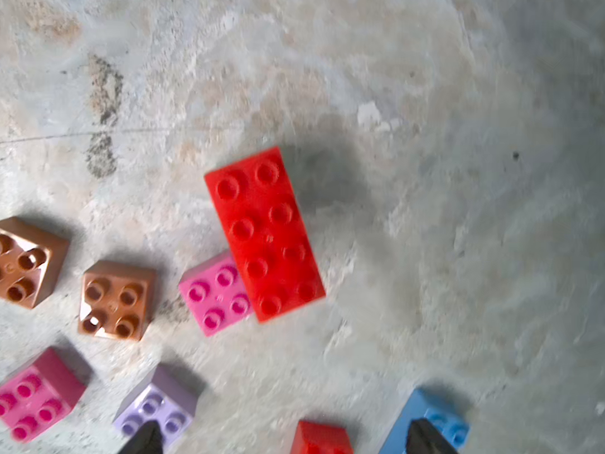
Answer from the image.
Operator: For 'the gripper does not have the blue brick at [425, 405] on its ___ side' to be inaccurate in the camera view, which word goes in the blank, right or left?
Robot: right
Operator: Reading the scene left to right like a line of text, which comes first, the pink brick at [35, 398] or the blue brick at [425, 405]?
Robot: the pink brick
Operator: Which piece, left or right, would the lilac square lego brick at [161, 402] land in if the picture were sliced top to bottom at a point between the pink brick at [35, 398] and the lilac square lego brick at [161, 402]?
Robot: right
